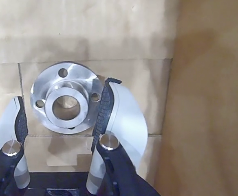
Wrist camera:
Operator: What's the depth of the metal flange located at (51,83) in this frame?
(A) 0.031 metres
(B) 0.275 metres
(C) 0.064 metres
(D) 0.133 metres
Robot: D
Operator: Which is closest to the camera between the spot at pixel (130,188) and the spot at pixel (177,95)?
(A) the spot at pixel (177,95)
(B) the spot at pixel (130,188)
Robot: B
Operator: Along the viewing direction, how far away is the spot at pixel (69,117)?
(A) 0.079 metres
(B) 0.025 metres
(C) 0.044 metres
(D) 0.141 metres
Robot: D
Operator: What is the distance between the camera and the spot at pixel (170,115)?
(A) 0.097 metres
(B) 0.267 metres
(C) 0.161 metres
Robot: C
Operator: Looking at this photo, would you say the spot at pixel (105,91) is nearer to the camera than the spot at pixel (136,30)?
(A) Yes
(B) No
Robot: A
